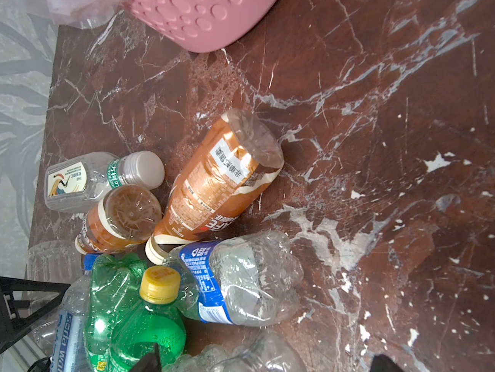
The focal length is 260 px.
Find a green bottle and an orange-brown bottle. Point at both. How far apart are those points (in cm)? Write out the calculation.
Green bottle: pixel (153, 324), depth ~ 21.2 cm
Orange-brown bottle: pixel (120, 223), depth ~ 24.9 cm
Difference across the image ~ 9.0 cm
Depth difference = 24.9 - 21.2 = 3.7 cm
Straight-line distance = sqrt(difference across the image**2 + depth difference**2) = sqrt(9.0**2 + 3.7**2) = 9.7 cm
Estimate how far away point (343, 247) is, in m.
0.183
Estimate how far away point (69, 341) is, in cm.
28.4
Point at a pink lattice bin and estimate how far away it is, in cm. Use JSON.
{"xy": [203, 18], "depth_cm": 22.6}
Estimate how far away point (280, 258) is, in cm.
17.4
